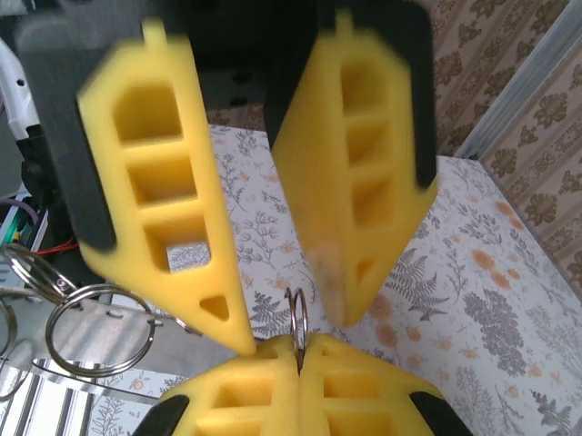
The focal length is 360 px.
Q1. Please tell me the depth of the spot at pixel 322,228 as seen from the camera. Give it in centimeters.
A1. It's about 8.3 cm away.

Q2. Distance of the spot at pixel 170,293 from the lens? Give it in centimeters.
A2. About 6.6 cm from the camera.

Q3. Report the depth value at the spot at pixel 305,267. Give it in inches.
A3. The camera is 18.8 in from the spot at pixel 305,267.

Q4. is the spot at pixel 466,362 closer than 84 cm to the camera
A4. yes

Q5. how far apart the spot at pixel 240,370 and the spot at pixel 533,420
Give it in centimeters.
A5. approx 50.1 cm

